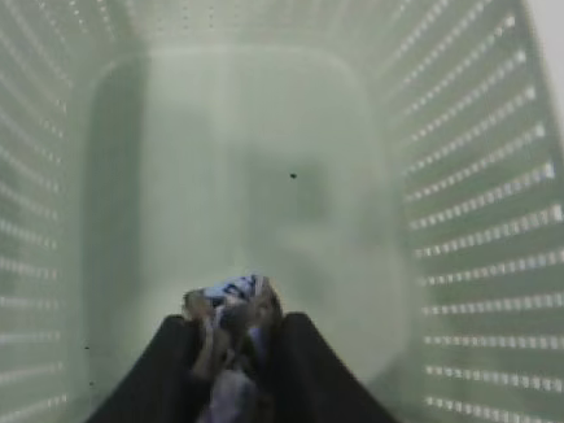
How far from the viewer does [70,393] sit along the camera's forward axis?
0.217 metres

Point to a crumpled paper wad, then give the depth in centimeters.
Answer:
[232, 393], 9.8 centimeters

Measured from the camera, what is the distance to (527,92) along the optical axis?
0.605 feet

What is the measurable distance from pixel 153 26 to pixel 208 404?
0.605 ft

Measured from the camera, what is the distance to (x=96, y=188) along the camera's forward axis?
0.239 meters

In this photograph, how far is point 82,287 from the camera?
0.229m

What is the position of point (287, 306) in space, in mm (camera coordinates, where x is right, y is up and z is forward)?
(2, -36, 240)

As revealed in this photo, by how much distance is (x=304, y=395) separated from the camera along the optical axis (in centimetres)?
8.9

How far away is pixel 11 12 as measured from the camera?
0.184 meters

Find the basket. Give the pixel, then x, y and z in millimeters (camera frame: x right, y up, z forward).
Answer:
(13,238), at (-81, -8, 187)

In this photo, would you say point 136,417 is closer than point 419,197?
Yes

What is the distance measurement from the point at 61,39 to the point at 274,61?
8.6 centimetres

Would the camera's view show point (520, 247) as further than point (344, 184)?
No

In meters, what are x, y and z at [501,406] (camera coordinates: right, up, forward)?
(0.065, -0.058, 0.197)

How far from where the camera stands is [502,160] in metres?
0.197

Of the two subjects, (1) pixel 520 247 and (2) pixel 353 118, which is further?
(2) pixel 353 118

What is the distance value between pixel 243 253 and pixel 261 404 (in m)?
0.143

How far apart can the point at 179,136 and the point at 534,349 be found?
14.5 cm

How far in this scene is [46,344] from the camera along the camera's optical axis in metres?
0.206
